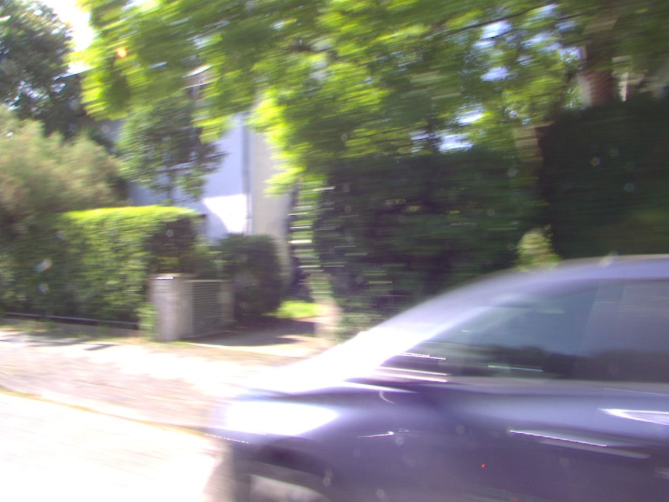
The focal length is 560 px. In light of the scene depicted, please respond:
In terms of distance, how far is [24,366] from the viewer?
7.57 m

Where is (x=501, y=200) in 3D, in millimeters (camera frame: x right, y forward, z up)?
(1893, 6566, 559)

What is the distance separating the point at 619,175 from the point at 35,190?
1103 centimetres

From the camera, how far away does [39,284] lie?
1142 centimetres

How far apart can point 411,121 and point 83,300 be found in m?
7.59

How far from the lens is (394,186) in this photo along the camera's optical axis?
7.07 metres

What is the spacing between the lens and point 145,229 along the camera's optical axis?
9.94 meters

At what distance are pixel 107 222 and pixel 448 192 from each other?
22.0ft

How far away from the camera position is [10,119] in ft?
40.1

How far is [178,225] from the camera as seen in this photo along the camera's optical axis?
33.5 feet

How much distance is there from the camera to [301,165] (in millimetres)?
9418

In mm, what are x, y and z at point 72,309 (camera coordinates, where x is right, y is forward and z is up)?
(-5631, 11720, -1208)

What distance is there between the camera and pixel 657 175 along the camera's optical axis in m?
6.10

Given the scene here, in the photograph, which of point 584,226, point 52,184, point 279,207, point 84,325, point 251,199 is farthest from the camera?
point 279,207

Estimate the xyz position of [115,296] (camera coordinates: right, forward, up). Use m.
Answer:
(-4.11, 10.26, -0.82)

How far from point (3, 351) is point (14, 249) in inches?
159

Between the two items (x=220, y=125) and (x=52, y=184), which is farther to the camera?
(x=52, y=184)

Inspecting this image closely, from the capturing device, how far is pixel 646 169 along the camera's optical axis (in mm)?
6146

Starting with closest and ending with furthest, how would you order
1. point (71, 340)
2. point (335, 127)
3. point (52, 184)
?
1. point (335, 127)
2. point (71, 340)
3. point (52, 184)

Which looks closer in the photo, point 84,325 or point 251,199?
point 84,325

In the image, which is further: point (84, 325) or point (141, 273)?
point (84, 325)

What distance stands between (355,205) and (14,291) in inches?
344

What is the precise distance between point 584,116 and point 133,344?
24.1 ft
